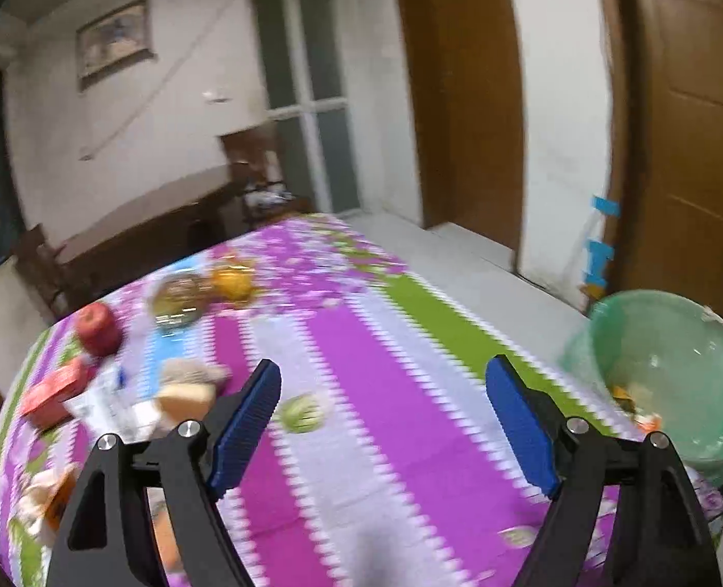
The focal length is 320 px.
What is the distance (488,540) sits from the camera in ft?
0.416

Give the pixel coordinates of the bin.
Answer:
(692, 354)

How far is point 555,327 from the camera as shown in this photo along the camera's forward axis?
4.075 ft

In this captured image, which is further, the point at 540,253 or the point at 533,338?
the point at 540,253

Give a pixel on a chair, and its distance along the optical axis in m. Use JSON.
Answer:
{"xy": [263, 174], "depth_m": 2.127}

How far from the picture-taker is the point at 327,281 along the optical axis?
1.312 ft

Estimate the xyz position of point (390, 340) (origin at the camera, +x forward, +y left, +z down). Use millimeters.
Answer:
(288, -26, 44)

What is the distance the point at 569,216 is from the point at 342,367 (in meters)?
1.360

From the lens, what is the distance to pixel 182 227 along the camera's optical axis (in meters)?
1.059

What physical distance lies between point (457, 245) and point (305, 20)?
2132 mm

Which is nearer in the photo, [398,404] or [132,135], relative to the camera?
[398,404]

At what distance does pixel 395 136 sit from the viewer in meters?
2.155

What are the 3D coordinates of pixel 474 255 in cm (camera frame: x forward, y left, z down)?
(187.7, -70.0, -23.3)

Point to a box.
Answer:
[53,394]

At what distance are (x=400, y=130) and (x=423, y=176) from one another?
39.8cm

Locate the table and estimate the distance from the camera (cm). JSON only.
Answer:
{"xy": [381, 386], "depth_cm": 24.3}

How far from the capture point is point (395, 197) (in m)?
2.526

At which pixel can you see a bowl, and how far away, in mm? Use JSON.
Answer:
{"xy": [176, 298], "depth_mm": 365}

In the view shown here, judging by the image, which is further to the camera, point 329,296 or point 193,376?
point 329,296

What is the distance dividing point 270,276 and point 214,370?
200 millimetres

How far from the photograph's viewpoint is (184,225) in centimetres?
105.8

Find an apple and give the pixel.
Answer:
(97, 327)

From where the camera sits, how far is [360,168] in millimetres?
2546
